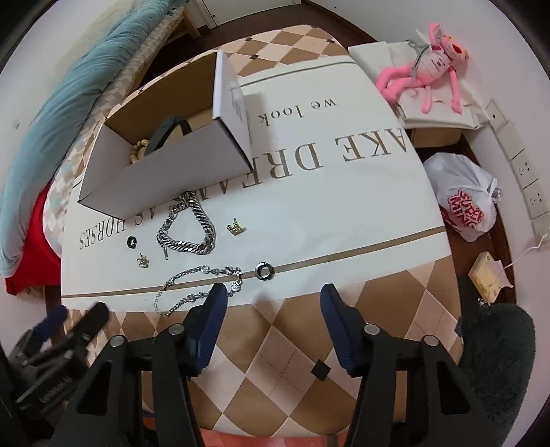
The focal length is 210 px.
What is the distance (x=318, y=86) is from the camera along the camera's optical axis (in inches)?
7.48

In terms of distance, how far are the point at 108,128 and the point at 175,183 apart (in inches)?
6.15

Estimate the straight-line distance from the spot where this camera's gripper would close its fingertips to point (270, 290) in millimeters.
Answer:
25

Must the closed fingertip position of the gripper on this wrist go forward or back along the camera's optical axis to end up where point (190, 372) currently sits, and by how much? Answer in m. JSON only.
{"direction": "back", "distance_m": 0.065}

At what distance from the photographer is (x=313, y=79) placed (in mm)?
194

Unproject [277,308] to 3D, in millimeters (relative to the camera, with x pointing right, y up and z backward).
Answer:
(3, -55, -149)

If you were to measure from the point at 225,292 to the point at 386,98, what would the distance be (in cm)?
52.0

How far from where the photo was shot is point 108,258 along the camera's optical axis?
20.7 centimetres

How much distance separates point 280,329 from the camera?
0.145m

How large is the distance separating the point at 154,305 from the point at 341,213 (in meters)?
0.187

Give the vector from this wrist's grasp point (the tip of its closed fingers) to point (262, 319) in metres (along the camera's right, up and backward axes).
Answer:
(-0.009, -0.028, -0.021)

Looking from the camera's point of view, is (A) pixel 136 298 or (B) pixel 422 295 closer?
(B) pixel 422 295

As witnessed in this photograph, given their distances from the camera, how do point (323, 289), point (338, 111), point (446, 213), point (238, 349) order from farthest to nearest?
point (446, 213), point (338, 111), point (238, 349), point (323, 289)

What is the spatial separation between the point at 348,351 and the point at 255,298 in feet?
0.311

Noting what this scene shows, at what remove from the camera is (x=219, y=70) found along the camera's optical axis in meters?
0.131

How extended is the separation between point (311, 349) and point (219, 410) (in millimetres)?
107

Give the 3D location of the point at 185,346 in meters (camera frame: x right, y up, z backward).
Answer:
(-0.036, -0.045, -0.072)

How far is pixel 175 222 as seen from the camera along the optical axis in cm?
18.9

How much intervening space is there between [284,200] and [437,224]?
12.9 cm

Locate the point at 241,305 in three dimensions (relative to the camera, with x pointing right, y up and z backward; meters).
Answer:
(-0.024, -0.055, -0.156)

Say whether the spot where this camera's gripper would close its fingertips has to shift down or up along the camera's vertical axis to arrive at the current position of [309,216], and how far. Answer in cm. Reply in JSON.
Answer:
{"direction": "up", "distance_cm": 4.9}

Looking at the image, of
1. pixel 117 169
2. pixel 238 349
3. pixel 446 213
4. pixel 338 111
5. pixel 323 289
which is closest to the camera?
pixel 323 289

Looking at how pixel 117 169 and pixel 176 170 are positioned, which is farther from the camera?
pixel 117 169

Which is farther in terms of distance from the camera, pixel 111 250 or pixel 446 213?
pixel 446 213

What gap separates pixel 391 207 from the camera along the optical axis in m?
0.145

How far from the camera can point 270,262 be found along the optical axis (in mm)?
159

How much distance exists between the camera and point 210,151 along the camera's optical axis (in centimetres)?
14.2
